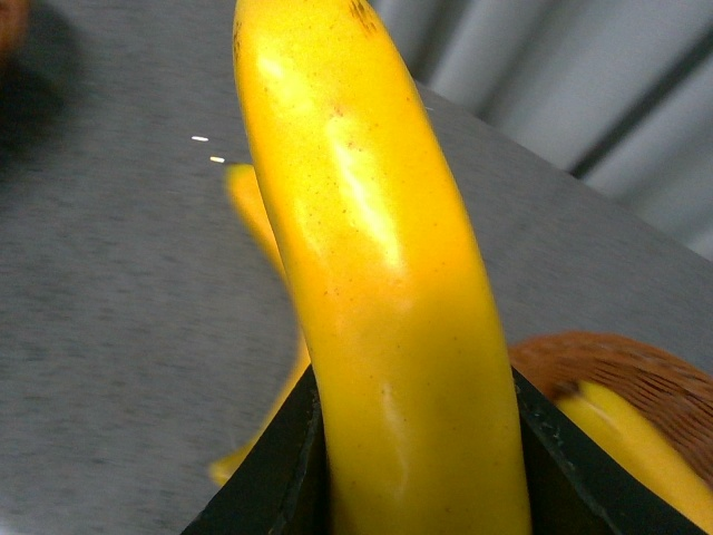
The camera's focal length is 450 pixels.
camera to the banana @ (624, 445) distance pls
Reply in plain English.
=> Roughly 203 mm from the viewpoint.
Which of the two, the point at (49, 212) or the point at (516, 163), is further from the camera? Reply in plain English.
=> The point at (516, 163) is further away.
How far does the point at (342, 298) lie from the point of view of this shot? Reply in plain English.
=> Depth: 70 mm.
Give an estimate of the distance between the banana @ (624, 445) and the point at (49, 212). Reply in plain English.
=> My estimate is 328 mm.
